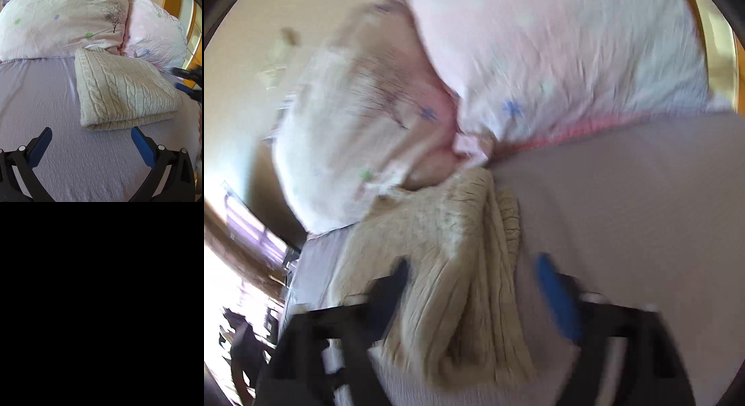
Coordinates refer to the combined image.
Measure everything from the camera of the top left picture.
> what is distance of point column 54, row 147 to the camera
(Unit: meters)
It's roughly 0.106 meters from the lens.
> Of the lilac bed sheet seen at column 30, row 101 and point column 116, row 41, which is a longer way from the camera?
Point column 116, row 41 is the farther one.
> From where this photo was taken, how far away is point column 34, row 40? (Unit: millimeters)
179 millimeters.
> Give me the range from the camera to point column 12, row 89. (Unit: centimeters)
It's roughly 14.0 centimeters from the lens.
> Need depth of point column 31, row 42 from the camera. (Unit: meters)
The camera is 0.180 meters from point column 31, row 42.
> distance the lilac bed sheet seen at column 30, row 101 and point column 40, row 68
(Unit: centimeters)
Just about 11.3 centimeters.
